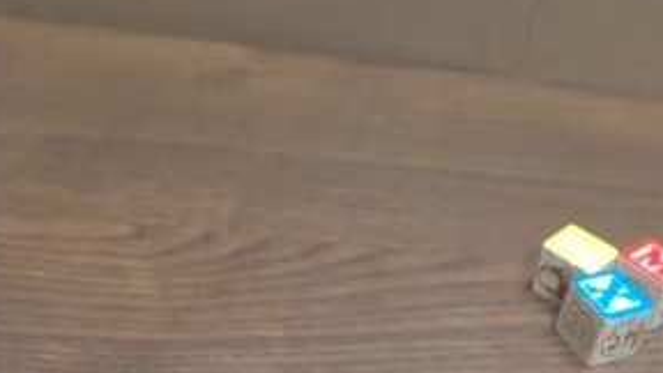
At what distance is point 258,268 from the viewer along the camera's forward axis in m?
0.38

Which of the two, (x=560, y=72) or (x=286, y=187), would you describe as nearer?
(x=286, y=187)

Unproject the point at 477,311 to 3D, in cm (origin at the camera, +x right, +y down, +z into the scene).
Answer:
(7.3, 6.2, 36.9)

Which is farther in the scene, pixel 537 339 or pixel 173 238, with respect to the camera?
pixel 173 238

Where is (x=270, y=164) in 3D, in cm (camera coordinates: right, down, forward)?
(-3.6, -1.4, 46.6)

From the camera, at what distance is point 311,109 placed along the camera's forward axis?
0.54 meters

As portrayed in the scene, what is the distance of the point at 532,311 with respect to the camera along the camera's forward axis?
372 mm

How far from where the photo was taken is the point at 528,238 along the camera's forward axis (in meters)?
0.43

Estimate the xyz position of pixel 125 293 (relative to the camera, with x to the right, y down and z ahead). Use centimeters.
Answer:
(-9.4, 4.9, 36.0)

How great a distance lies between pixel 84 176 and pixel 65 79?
12.5cm

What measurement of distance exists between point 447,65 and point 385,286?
0.30 m

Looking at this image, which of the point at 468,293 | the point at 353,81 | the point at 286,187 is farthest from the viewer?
the point at 353,81

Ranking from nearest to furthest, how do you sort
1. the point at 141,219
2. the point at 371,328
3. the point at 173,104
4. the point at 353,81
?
1. the point at 371,328
2. the point at 141,219
3. the point at 173,104
4. the point at 353,81

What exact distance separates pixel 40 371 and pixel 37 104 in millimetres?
235

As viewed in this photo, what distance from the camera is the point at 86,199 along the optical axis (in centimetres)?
41.8

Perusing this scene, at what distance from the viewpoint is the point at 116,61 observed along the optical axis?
566 mm

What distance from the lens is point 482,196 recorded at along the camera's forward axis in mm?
459

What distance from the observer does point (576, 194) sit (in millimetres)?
473

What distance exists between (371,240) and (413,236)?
0.079 ft

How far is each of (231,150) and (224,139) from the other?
0.053 feet

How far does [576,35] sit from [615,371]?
0.35 meters

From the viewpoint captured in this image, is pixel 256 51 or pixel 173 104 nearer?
pixel 173 104

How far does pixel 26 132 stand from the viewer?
0.47 m
